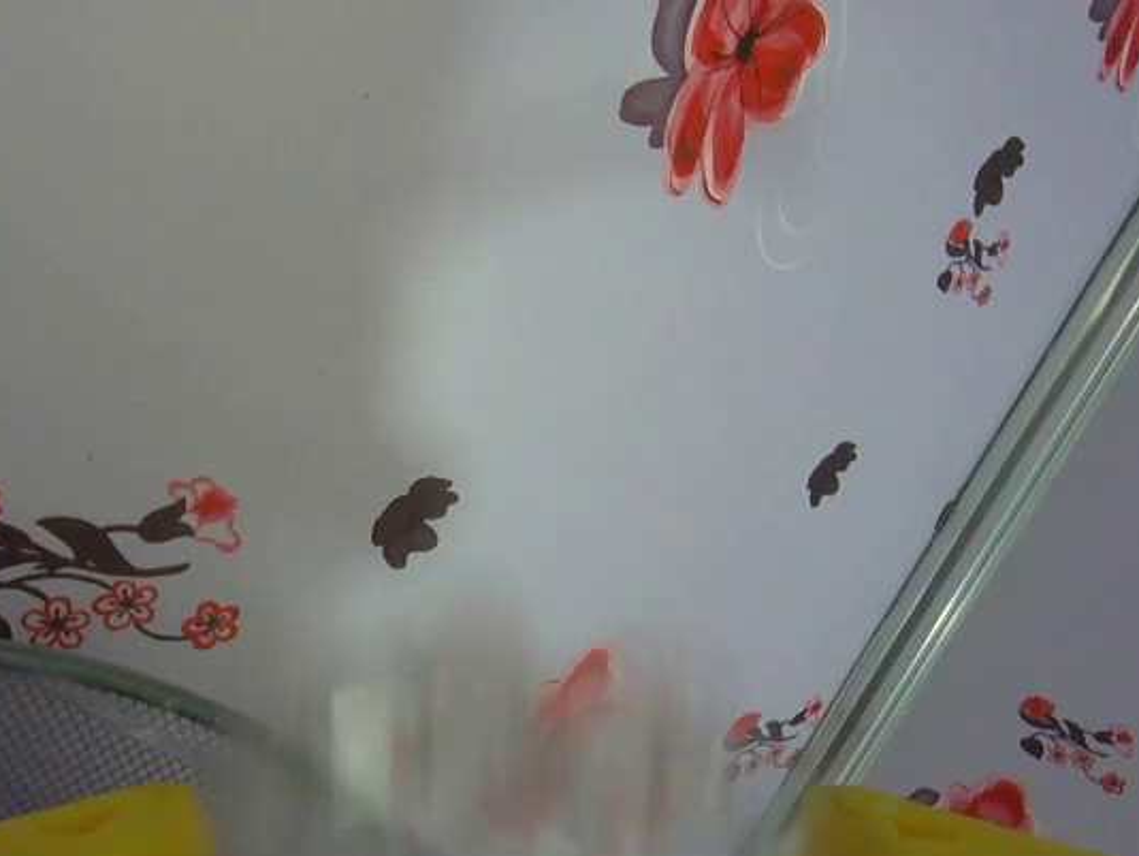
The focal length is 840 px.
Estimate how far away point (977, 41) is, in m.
0.389
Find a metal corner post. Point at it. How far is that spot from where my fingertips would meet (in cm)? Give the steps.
Where the fingertips would meet: pixel (498, 774), depth ~ 9.5 cm
Metal corner post: pixel (1012, 479), depth ~ 56.5 cm
Ahead = object depth - fingertip depth = 56.5 - 9.5 = 47.0 cm
Right of the fingertips ~ 35.5 cm
Down from the fingertips ~ -5.2 cm
Distance = sqrt(ahead**2 + right**2 + down**2) = sqrt(47.0**2 + 35.5**2 + (-5.2)**2) = 59.1 cm
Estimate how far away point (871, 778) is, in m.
0.615
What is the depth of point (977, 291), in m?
0.478
